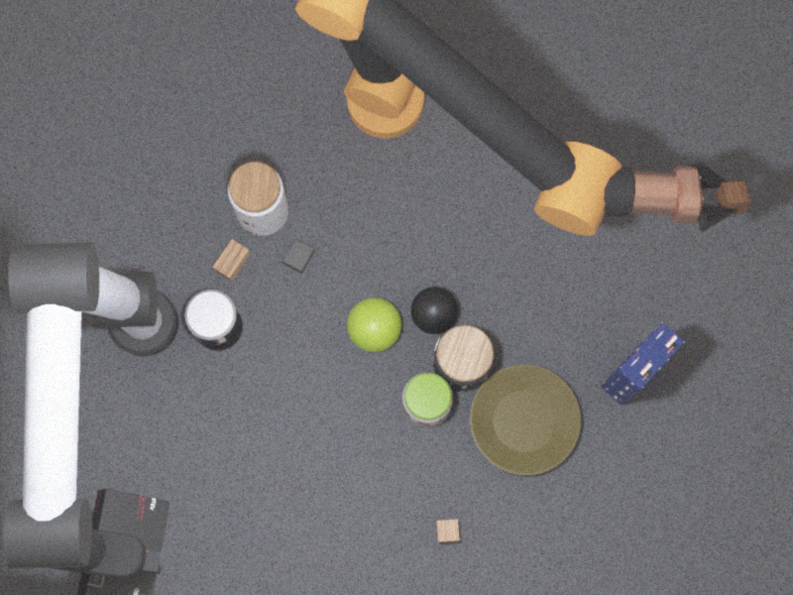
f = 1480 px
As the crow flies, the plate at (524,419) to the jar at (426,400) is 0.2m.
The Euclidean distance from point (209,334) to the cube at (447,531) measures 0.4m.
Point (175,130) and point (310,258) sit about 0.3m from each other.
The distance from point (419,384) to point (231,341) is 0.3m.
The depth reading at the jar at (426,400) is 2.1m.
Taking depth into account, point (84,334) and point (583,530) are 0.8m apart.
